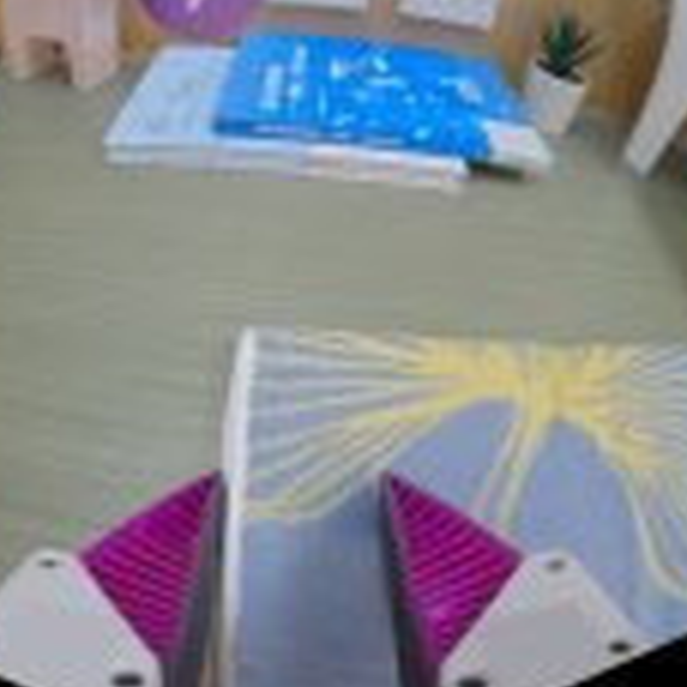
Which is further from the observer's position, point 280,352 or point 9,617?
point 280,352

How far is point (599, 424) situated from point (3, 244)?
0.337 meters

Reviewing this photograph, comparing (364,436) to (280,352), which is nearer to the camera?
(364,436)

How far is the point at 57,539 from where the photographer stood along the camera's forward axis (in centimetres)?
17.6

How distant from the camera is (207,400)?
0.226 metres

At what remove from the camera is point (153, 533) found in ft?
0.395

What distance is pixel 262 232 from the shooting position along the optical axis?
0.966ft

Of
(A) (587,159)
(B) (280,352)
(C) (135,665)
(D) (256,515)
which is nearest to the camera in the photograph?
(C) (135,665)

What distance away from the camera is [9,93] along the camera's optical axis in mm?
363

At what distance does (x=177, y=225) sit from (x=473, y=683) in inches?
10.86

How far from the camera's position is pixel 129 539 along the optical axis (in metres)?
0.114

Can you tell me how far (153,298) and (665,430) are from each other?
27.1 centimetres

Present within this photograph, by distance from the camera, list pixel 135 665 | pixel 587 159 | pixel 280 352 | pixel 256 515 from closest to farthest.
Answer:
pixel 135 665
pixel 256 515
pixel 280 352
pixel 587 159

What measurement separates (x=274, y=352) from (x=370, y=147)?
16.9cm

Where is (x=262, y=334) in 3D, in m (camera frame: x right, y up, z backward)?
(-0.038, 0.004, -0.245)

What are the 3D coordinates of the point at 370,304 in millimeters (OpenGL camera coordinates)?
(14, 20, -274)

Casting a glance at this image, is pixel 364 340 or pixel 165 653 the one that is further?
pixel 364 340

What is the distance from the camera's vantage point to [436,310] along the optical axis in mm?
278

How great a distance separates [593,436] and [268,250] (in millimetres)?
196

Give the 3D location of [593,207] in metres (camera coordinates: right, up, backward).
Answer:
(0.195, 0.098, -0.364)

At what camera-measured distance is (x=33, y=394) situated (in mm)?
210

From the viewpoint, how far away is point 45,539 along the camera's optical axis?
174 millimetres

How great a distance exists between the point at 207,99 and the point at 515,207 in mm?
237
